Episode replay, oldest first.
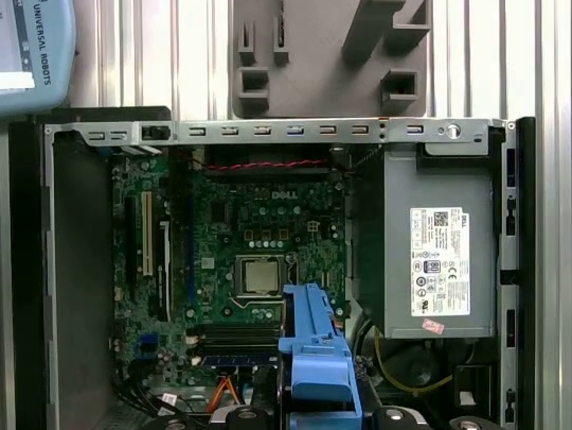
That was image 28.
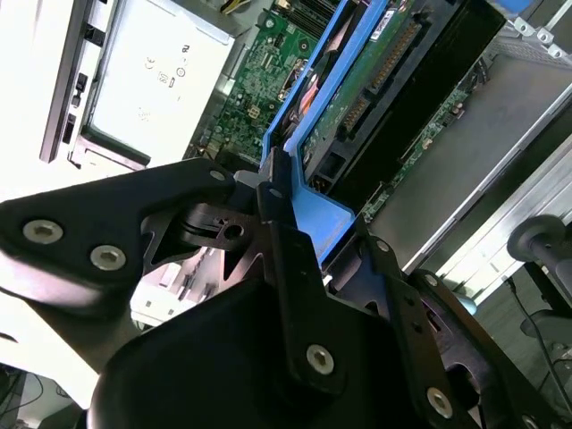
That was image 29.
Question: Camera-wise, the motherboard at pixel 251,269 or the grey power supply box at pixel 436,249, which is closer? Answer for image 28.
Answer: the grey power supply box

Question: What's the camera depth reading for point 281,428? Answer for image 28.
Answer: approx. 12.4 centimetres

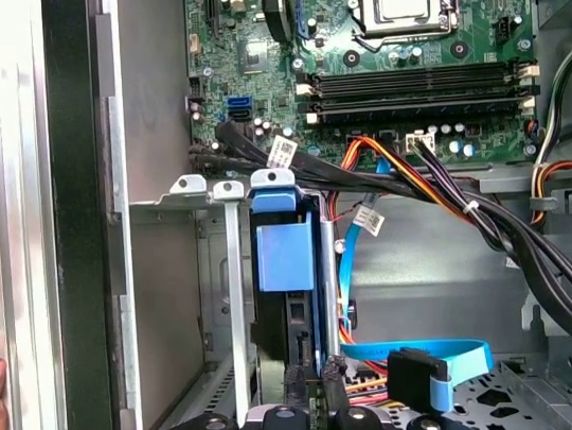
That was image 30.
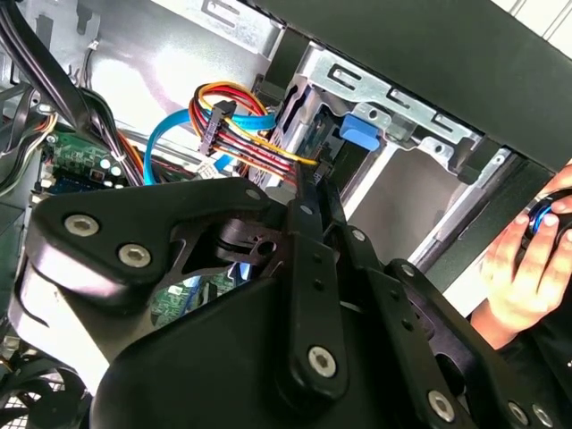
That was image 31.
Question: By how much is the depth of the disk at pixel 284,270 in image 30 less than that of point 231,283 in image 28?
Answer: 27.4 centimetres

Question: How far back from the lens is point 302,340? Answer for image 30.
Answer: approx. 16.9 centimetres

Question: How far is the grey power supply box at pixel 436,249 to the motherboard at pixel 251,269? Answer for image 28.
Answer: approx. 20.0 centimetres

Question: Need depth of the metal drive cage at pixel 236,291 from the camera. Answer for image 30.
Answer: approx. 16.8 centimetres

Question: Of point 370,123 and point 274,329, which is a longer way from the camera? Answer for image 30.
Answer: point 370,123

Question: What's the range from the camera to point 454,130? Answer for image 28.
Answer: approx. 28.6 centimetres

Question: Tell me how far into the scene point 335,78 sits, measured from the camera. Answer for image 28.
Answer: approx. 44.8 centimetres

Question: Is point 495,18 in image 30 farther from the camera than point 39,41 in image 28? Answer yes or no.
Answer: no

